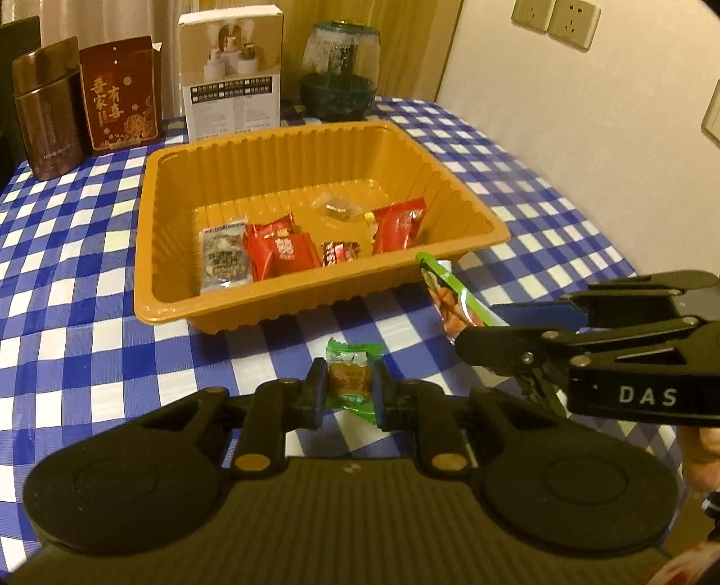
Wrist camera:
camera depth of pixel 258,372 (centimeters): 21.6
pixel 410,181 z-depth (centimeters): 33.6
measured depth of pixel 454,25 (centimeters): 53.3
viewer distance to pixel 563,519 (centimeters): 3.8
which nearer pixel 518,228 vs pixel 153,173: pixel 153,173
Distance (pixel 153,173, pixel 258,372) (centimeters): 19.7
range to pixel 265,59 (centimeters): 35.3
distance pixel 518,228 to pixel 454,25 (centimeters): 50.8
